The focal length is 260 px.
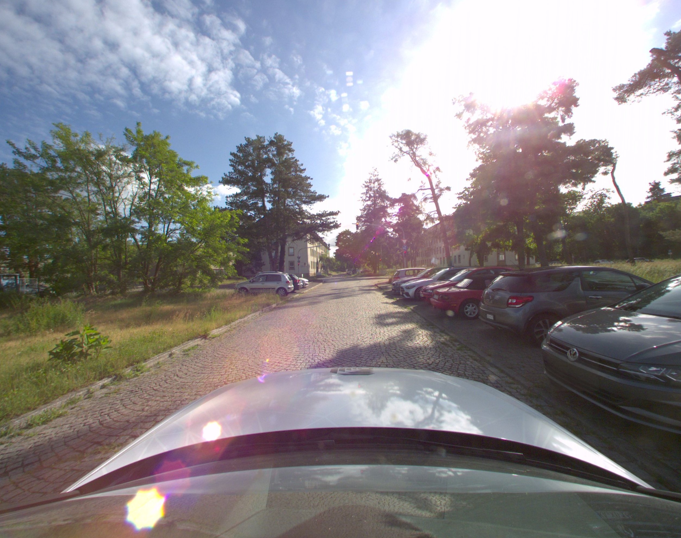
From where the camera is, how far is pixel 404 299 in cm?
1313

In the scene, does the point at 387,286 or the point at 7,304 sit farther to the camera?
the point at 387,286

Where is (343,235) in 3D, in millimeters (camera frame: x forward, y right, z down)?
(75399, 1050, -9574)

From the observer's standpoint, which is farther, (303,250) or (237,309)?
(303,250)

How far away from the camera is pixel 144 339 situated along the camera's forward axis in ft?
19.2

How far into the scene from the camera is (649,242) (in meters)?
74.3

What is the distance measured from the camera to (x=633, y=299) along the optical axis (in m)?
3.34

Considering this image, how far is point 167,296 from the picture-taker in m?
14.7

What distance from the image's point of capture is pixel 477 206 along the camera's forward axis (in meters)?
17.9

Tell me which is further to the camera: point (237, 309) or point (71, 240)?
point (71, 240)

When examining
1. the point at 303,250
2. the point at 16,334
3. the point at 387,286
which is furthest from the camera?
the point at 303,250

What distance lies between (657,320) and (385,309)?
7596mm

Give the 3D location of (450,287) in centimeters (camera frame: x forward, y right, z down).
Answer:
(821, 348, 58)

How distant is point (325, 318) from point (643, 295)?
6.86 m

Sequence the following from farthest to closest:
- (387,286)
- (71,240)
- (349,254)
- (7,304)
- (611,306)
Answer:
1. (349,254)
2. (387,286)
3. (71,240)
4. (7,304)
5. (611,306)

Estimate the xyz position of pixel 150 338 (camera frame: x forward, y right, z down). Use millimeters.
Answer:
(6005, -4224, 1538)

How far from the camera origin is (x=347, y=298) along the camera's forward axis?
540 inches

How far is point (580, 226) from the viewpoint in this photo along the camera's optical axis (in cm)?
7470

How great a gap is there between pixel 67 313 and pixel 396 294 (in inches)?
540

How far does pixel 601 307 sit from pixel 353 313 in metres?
6.57

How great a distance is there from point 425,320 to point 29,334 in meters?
11.1

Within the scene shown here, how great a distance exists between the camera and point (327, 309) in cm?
1022

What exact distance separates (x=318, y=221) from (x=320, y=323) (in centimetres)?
3148
